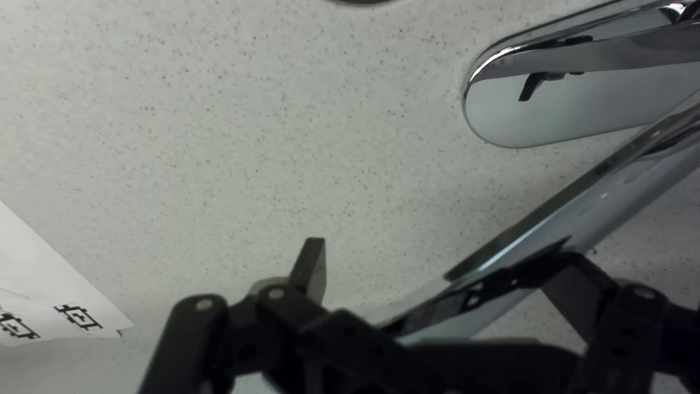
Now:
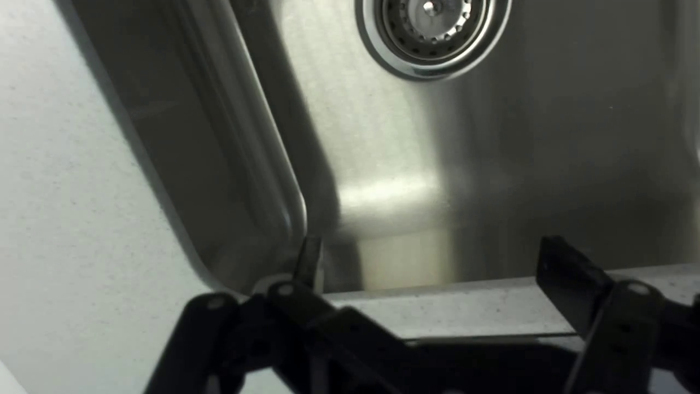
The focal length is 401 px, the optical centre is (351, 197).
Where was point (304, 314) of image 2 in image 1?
on the gripper
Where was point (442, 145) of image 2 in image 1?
out of view
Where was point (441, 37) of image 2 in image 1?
out of view
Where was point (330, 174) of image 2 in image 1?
out of view
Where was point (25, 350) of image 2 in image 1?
[50, 190]
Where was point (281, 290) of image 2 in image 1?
on the gripper
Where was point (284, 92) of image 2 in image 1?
out of view
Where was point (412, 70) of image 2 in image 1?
out of view
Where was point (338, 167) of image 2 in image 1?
out of view
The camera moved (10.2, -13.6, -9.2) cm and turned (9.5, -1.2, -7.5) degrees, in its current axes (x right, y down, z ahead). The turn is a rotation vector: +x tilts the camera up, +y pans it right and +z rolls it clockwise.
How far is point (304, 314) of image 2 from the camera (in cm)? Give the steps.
Same point in image 1: it moves with the camera, so can't triangulate
Depth ≈ 10.3 cm
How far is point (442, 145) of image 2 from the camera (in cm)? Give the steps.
Same point in image 1: out of view, so can't triangulate
Depth ≈ 36.6 cm
